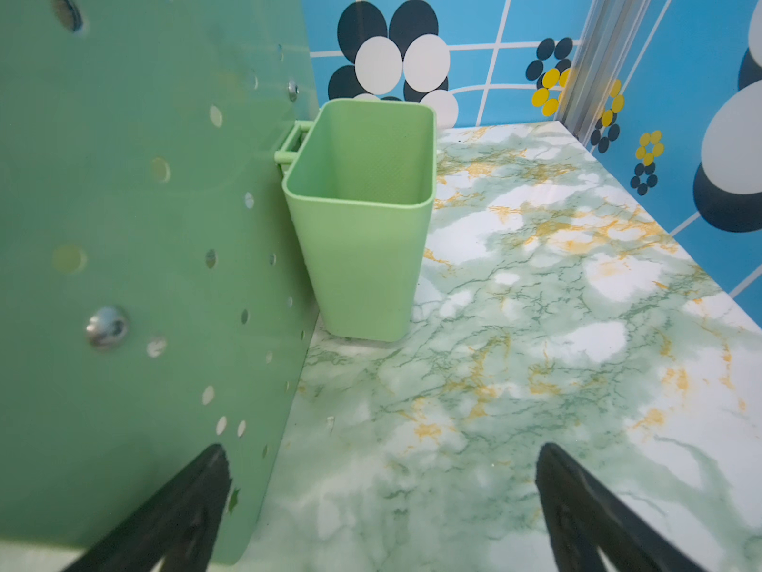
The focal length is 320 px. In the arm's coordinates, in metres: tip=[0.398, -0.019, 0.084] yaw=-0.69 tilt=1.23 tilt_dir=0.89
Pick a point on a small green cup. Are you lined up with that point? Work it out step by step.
Small green cup: pixel (358, 222)
Spot straight below the gripper: (373, 517)
Gap right in the picture ≈ -0.006 m
Gap up in the picture ≈ 0.077 m
Picture right, in the arm's axes = (cos(yaw), sin(yaw)) = (cos(-0.69), sin(-0.69)) = (0.771, -0.637)
Picture up, in the arm's axes = (-sin(yaw), cos(yaw)) = (0.637, 0.771)
Move = gap right × picture right + gap up × picture up = -0.006 × (0.771, -0.637) + 0.077 × (0.637, 0.771) = (0.044, 0.063) m
Target = tip + move = (0.398, -0.019) + (0.044, 0.063) = (0.442, 0.044) m
Length of the move = √(0.044² + 0.063²) = 0.077 m
Lined up (within 0.02 m)? 0.077 ≥ 0.02, so no
